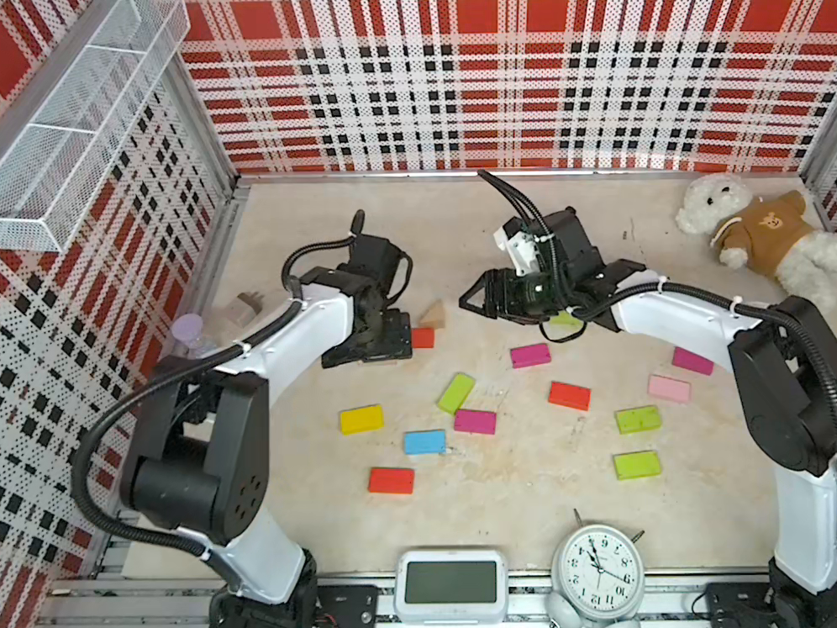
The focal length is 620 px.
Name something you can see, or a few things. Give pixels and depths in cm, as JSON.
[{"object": "green block", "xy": [459, 388], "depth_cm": 94.1}, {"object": "red block", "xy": [385, 481], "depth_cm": 85.7}, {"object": "white digital display device", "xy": [460, 588], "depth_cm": 73.4}, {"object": "white analog alarm clock", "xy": [598, 569], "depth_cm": 74.7}, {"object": "red block", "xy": [559, 393], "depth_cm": 93.9}, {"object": "green block", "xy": [640, 419], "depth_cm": 90.3}]
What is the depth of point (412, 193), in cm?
123.4
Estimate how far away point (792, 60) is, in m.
1.081
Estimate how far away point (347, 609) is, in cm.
75.2
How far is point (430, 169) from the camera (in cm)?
128.9
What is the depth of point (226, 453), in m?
0.464
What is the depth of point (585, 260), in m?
0.765
